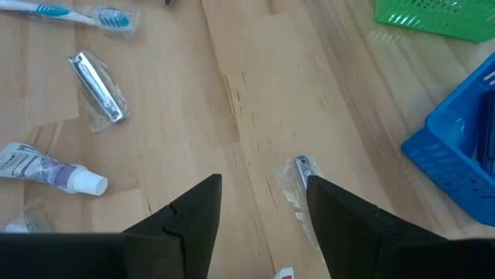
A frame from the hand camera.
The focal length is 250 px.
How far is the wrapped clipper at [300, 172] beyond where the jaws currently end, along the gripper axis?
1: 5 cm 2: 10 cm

2

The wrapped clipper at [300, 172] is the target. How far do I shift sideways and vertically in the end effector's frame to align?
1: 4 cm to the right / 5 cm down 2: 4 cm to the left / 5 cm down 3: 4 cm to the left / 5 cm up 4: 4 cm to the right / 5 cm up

1

